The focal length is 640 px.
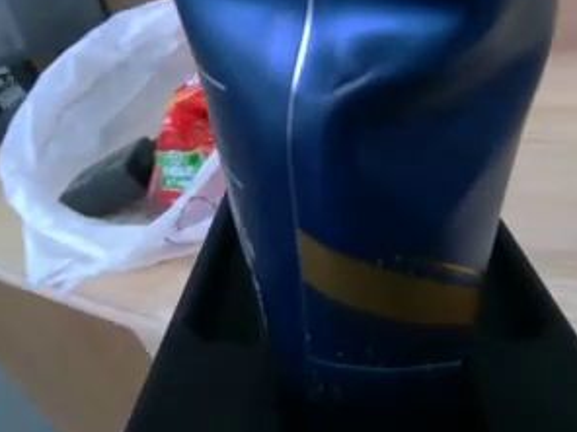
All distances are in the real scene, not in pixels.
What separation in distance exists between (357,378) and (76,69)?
62.2 centimetres

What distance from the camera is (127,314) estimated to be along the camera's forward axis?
0.51m

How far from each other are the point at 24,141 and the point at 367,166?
605 millimetres

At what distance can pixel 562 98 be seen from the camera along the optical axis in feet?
1.58

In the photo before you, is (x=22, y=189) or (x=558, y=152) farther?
(x=22, y=189)

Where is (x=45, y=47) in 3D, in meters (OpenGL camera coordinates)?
(-0.384, 0.268, -0.998)

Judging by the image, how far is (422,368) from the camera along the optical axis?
0.241 ft

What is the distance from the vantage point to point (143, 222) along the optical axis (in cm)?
60.6

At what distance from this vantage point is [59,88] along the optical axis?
0.62 meters

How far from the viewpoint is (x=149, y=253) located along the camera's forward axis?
52.0cm

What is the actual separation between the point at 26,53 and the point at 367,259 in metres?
1.08

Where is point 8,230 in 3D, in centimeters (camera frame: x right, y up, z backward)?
(-32.9, -1.7, -75.7)

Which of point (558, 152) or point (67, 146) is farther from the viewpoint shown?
point (67, 146)

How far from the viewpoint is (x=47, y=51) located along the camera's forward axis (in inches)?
39.79

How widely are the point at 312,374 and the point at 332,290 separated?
13mm

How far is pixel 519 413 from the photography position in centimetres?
7.3

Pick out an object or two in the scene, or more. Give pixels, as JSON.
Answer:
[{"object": "blue tube", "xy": [359, 76]}]
